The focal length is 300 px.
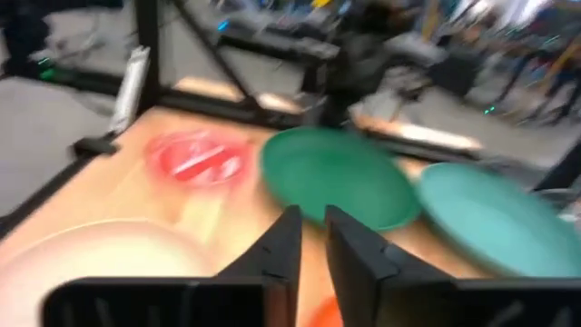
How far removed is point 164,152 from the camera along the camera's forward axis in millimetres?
457

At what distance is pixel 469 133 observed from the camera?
314.9 centimetres

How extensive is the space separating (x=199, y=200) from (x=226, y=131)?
0.637 ft

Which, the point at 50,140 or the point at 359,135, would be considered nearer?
the point at 50,140

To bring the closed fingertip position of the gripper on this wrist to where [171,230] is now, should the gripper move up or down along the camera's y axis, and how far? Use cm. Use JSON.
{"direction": "down", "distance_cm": 5.8}

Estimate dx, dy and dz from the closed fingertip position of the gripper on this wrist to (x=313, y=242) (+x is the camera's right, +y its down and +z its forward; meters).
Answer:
(0.021, 0.080, 0.266)

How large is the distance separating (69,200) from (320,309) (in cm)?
31.9

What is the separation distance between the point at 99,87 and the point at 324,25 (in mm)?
452

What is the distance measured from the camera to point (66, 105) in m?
0.52

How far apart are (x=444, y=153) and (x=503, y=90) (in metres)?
4.46

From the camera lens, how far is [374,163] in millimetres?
514

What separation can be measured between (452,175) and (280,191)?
1.091 feet

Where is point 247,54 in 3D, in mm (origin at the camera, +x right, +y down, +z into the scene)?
(-137, -367, 968)

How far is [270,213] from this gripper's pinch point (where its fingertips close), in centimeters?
29.9

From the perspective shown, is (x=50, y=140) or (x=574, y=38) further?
(x=574, y=38)

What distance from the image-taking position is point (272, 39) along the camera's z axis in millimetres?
946

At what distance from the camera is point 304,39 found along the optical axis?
15.47 inches

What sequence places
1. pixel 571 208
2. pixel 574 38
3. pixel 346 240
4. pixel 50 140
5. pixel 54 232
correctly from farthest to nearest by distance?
pixel 574 38 > pixel 571 208 > pixel 50 140 > pixel 54 232 > pixel 346 240

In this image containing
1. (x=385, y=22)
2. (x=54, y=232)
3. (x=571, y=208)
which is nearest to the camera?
(x=54, y=232)

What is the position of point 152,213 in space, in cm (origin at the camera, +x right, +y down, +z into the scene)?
(-16.8, 6.0, 35.8)

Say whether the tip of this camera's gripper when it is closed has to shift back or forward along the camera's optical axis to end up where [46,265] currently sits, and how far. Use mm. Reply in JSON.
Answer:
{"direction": "forward", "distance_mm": 170}

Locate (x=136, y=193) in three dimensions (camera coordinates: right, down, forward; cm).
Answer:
(-19.9, 3.8, 38.0)

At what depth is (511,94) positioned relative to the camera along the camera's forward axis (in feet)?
13.14

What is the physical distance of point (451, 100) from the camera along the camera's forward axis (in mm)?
4053

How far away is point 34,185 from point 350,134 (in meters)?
0.51

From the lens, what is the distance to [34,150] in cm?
40.9
